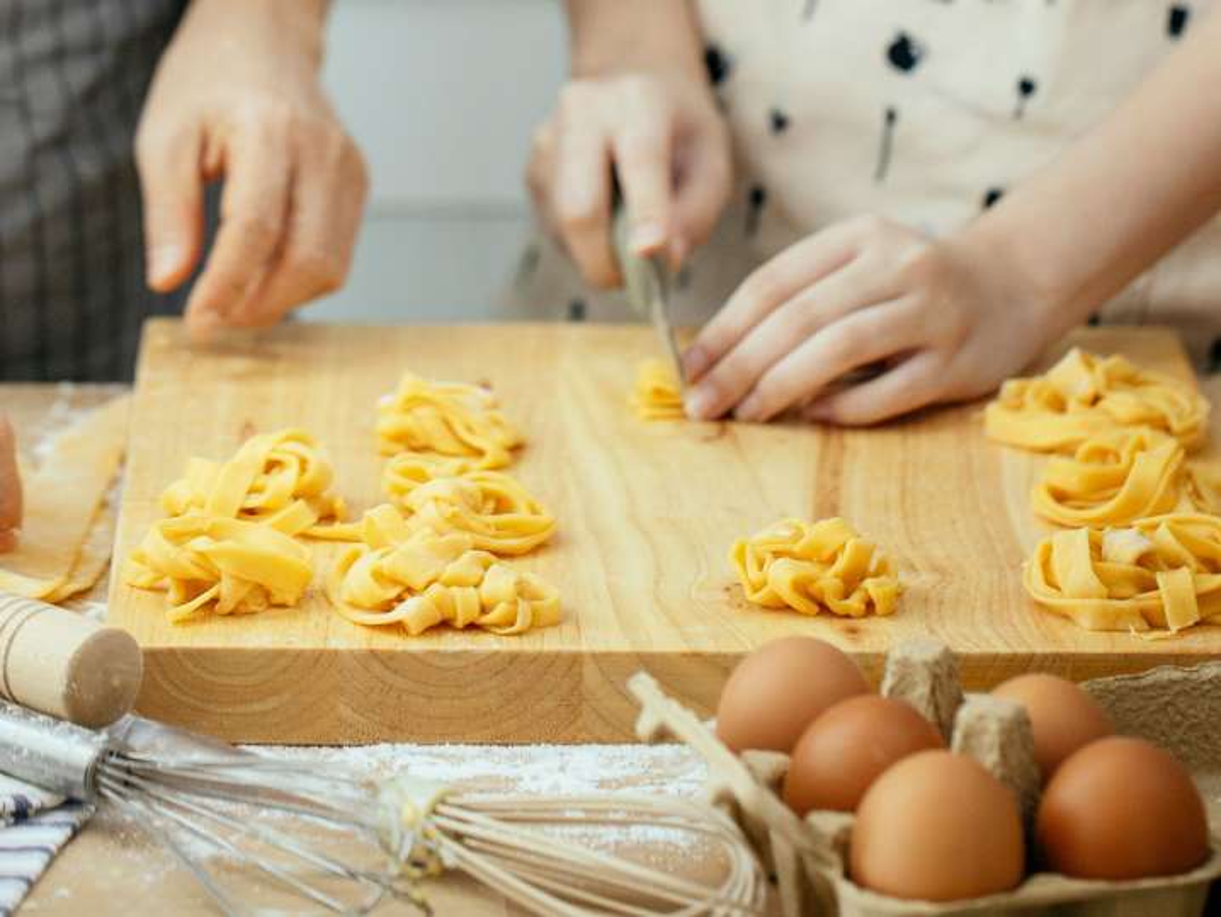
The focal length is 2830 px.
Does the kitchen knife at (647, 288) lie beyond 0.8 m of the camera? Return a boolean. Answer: True
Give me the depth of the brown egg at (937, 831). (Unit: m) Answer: Approximately 0.74 m
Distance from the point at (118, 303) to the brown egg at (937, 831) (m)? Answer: Approximately 0.80 m
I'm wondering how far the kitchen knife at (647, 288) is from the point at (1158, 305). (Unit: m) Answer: Approximately 0.24 m
